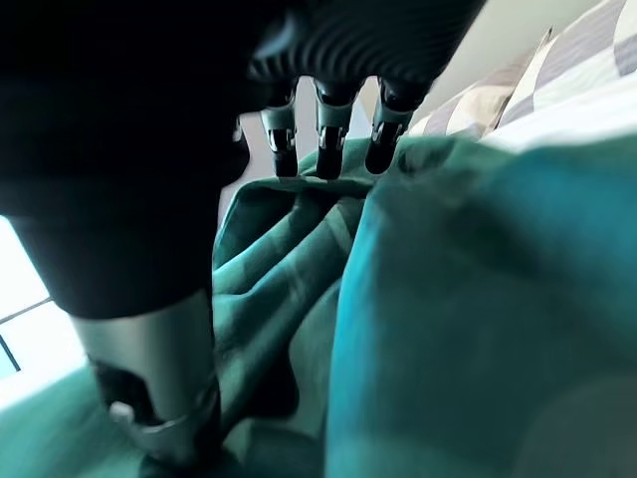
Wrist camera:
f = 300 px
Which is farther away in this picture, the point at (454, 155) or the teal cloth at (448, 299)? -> point at (454, 155)
